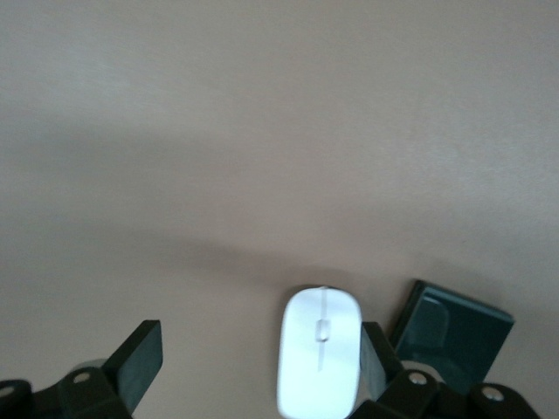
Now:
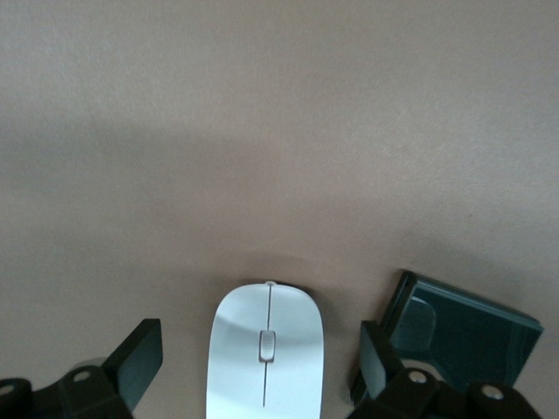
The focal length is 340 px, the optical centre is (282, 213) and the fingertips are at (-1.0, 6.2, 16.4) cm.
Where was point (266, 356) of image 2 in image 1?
[322, 337]
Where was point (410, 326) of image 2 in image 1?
[424, 325]
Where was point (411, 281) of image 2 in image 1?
[422, 287]
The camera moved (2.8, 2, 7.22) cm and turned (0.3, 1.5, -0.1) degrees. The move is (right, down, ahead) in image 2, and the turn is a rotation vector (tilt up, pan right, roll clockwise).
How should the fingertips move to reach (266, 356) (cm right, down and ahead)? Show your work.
In image 1: (322, 337)
Lens distortion: small
Without the rotation = (322, 337) rotated by (-0.3, -1.5, 0.1) degrees = (313, 339)
Disparity in x = 313 - 266 = 47 px
Pixels from centre = 313 - 282 = 31 px
Depth = (focal length · move right - pixels from centre · move ahead) / disparity = (340 · 2.8 - 31 · 7.22) / 47 = (952 - 223.82) / 47 = 728.18 / 47 = 15.5 cm
Right of the camera = (x - centre x) · depth / focal length = (266 - 282) · 15.5 / 340 = -0.7 cm
Down from the camera = (y - centre y) · depth / focal length = (356 - 213) · 15.5 / 340 = 6.5 cm
From the fingertips = (right, down, depth) - fingertips = (-0.7, 6.5, 15.5) - (-1.0, 6.2, 16.4) = (0.3, 0.3, -0.9) cm
Between the fingers? yes
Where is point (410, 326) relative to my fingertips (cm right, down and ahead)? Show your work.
In image 1: (424, 325)
Lens distortion: small
Without the rotation = (424, 325) rotated by (-0.3, -1.5, 0.1) degrees = (414, 326)
Disparity in x = 414 - 410 = 4 px, too small to triangulate
Depth ≈ 16.7 cm
Right of the camera = (x - centre x) · depth / focal length = (410 - 282) · 16.7 / 340 = 6.3 cm
Down from the camera = (y - centre y) · depth / focal length = (326 - 213) · 16.7 / 340 = 5.6 cm
From the fingertips = (right, down, depth) - fingertips = (6.3, 5.6, 16.7) - (-1.0, 6.2, 16.4) = (7.3, -0.6, 0.3) cm
Between the fingers? no
